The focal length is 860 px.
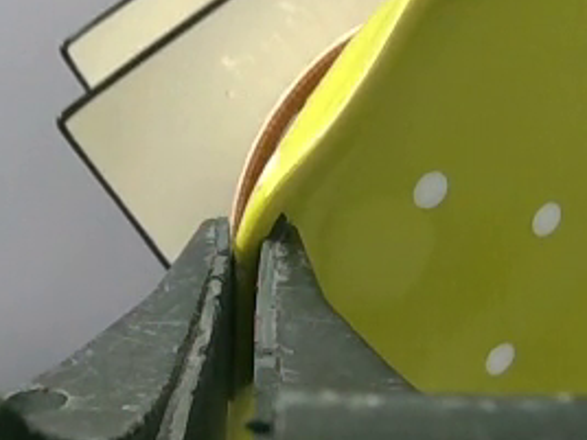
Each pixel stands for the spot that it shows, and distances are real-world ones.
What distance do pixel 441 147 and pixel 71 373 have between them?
0.093 metres

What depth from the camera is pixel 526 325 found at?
180mm

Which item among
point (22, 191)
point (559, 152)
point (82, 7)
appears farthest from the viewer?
point (22, 191)

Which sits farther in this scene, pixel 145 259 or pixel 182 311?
pixel 145 259

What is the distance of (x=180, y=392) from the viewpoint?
7.9 cm

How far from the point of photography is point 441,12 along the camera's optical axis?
14.9 cm

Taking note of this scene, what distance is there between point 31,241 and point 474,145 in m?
0.547

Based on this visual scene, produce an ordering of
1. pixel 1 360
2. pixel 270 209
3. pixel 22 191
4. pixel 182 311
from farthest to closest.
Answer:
pixel 1 360 > pixel 22 191 > pixel 270 209 > pixel 182 311

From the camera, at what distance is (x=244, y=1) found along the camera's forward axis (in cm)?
34.1

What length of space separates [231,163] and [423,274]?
0.202 meters

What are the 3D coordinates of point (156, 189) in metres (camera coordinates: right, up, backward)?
(-0.056, 0.013, -0.352)

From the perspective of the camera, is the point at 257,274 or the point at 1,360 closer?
the point at 257,274

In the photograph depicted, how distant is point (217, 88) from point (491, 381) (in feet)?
0.664

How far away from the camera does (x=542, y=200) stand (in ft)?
0.565

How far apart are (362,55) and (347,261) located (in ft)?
0.124

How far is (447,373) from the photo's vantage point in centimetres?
17.5

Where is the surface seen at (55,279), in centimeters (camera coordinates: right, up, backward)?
(-18.5, -4.5, -67.5)

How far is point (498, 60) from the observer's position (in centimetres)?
15.8

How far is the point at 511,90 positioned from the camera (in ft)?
0.530

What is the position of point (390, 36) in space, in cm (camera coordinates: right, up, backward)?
(1.6, 3.0, -14.0)

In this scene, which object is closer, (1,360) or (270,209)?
(270,209)

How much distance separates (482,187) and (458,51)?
0.027 m

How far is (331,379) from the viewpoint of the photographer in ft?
0.269
